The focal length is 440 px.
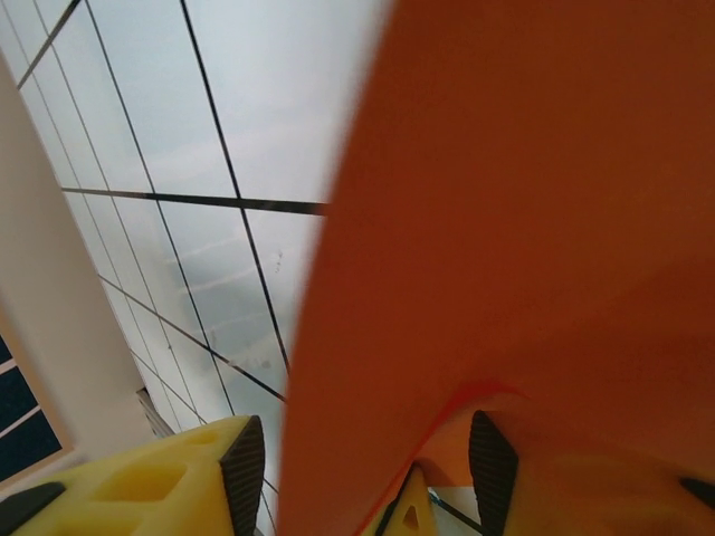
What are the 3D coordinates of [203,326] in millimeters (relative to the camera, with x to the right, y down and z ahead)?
(-94, 33, 271)

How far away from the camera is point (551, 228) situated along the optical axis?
0.082 meters

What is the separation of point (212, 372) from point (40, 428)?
457 mm

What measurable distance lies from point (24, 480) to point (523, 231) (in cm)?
74.5

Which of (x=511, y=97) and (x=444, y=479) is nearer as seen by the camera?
(x=511, y=97)

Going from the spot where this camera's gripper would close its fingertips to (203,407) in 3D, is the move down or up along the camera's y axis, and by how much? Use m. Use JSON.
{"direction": "down", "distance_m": 0.075}

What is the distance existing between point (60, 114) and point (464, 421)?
14.85 inches

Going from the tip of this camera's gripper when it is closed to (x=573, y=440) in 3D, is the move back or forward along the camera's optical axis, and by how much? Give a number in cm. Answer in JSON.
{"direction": "back", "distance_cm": 1.9}

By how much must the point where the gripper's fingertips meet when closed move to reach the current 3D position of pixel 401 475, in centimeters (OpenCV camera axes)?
(1.2, 2.9, 4.5)

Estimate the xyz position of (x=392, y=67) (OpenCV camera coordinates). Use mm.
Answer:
(8, -44, 93)

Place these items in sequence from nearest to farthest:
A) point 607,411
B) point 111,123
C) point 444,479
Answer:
point 607,411, point 444,479, point 111,123

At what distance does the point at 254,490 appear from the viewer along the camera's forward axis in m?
0.087

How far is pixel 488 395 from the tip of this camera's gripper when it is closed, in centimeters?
3.3

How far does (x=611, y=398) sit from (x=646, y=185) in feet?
0.136

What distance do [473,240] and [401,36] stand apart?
0.045m

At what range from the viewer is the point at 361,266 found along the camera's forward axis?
126 mm

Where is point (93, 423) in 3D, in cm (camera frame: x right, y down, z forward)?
(-37.9, 21.7, 62.8)

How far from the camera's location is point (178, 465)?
0.230 feet

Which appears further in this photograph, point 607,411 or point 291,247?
point 291,247

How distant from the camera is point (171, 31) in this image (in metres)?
0.159

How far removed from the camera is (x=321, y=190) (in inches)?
5.08

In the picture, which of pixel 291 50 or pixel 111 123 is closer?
pixel 291 50

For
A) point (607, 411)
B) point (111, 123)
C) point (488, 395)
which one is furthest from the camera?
point (111, 123)

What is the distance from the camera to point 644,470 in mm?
65

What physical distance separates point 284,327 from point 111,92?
16.3cm

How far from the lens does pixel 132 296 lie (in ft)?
1.325

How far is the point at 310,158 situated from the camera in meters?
0.127
